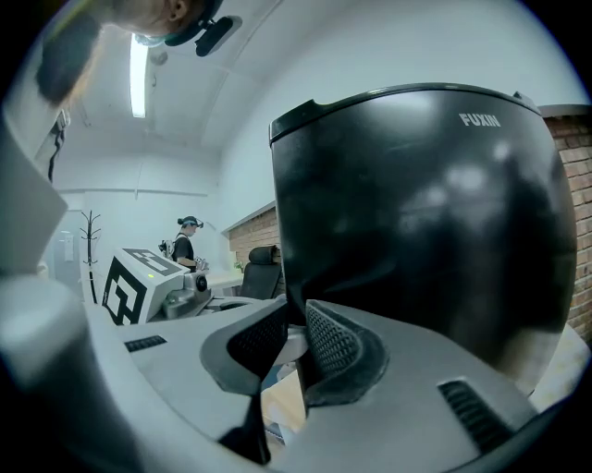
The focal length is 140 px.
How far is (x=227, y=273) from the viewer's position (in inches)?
72.32

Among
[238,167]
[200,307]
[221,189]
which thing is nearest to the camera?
[200,307]

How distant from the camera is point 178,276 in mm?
117

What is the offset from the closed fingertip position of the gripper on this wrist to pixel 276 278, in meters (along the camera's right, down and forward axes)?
(-0.149, 0.289, 0.923)

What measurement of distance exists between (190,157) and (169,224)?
131.2 centimetres

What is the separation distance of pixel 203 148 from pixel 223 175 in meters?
0.908

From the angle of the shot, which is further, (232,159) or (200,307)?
(232,159)

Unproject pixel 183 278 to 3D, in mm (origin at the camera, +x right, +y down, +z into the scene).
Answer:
(-121, 48, 123)

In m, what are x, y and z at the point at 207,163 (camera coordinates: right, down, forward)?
(-1.748, -1.389, 2.313)

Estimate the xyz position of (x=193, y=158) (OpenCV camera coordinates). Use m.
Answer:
(-1.964, -1.438, 2.132)

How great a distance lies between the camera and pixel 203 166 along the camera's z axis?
7.431 ft

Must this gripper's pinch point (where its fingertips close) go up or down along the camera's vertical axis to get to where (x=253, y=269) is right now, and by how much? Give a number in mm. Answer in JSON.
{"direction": "down", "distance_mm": 285}

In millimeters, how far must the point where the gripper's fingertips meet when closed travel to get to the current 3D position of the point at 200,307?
96

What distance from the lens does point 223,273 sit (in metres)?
1.815

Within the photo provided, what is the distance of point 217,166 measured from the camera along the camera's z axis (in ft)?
8.021

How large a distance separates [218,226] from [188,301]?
8.634ft

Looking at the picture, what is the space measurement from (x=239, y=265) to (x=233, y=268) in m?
0.190

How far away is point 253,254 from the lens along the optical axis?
4.162 ft

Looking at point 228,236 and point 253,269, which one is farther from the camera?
point 228,236

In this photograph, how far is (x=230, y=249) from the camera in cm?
234.3

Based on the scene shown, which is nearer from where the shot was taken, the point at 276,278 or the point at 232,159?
the point at 276,278

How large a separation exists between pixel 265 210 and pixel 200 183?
1.904 m

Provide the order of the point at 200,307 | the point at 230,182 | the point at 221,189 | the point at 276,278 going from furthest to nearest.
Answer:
the point at 221,189, the point at 230,182, the point at 276,278, the point at 200,307

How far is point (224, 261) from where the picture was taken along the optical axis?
7.650 ft

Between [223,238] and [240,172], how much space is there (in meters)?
1.350

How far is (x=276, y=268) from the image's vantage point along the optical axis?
1.078 metres
